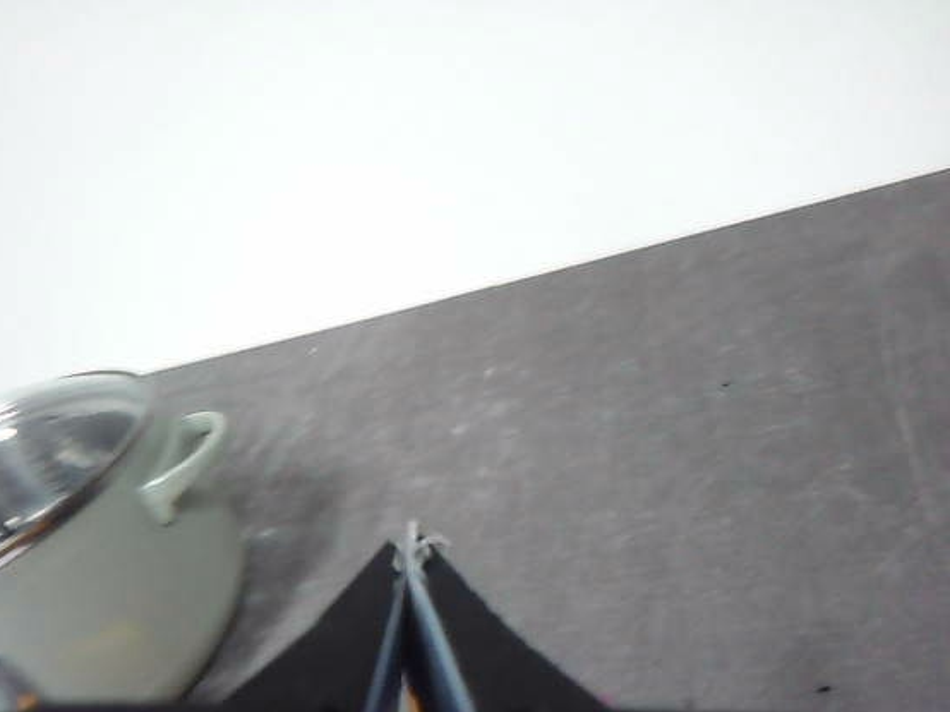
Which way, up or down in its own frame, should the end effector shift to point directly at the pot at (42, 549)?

down

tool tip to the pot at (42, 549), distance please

about 27.3 centimeters

